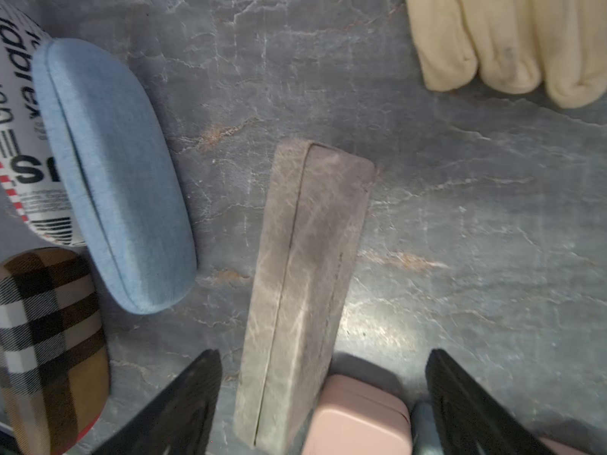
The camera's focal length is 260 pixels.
Query: I need the distance from the fingertips to the grey case near (301,256).
A) 4.4 centimetres
B) 21.5 centimetres
C) 7.4 centimetres
D) 12.6 centimetres
Result: A)
